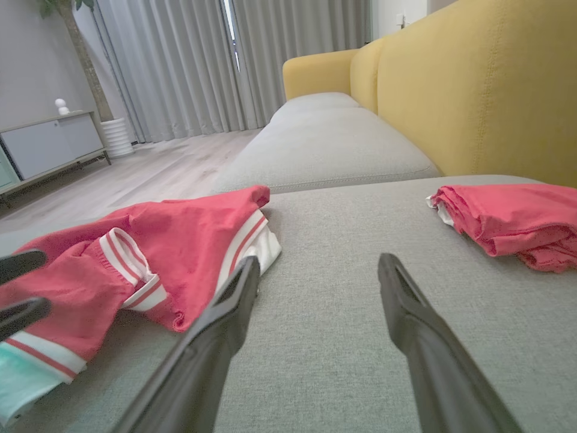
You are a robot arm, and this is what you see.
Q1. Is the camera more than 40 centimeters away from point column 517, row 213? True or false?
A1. false

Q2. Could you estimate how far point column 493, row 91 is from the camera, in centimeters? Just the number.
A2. 52.3

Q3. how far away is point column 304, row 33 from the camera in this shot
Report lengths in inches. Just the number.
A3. 131.7

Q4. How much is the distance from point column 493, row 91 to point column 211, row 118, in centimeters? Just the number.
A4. 363.7

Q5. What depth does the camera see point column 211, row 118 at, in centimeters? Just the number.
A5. 378.3

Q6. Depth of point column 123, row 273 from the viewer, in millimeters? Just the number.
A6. 253

